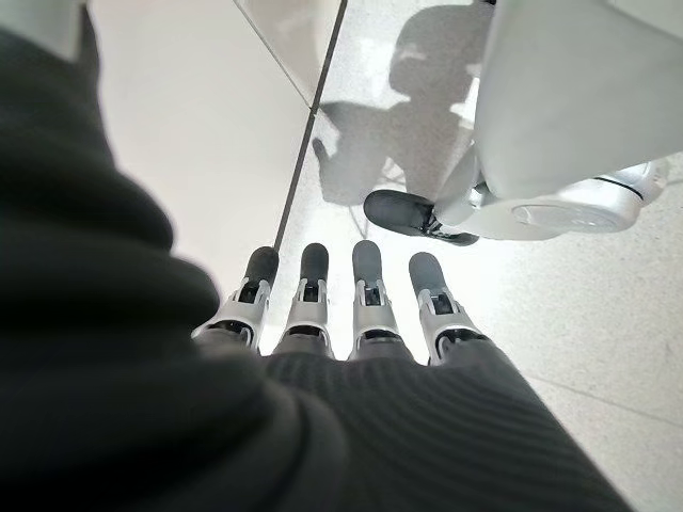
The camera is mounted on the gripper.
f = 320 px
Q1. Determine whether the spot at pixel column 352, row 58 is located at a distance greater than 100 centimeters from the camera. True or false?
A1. false

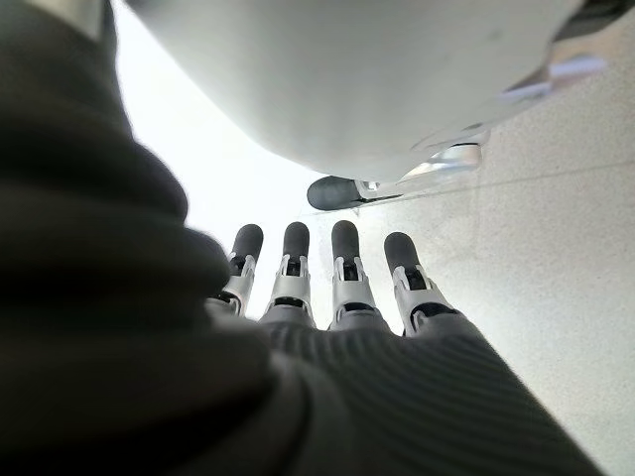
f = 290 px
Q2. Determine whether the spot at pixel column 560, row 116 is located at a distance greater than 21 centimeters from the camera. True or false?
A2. true

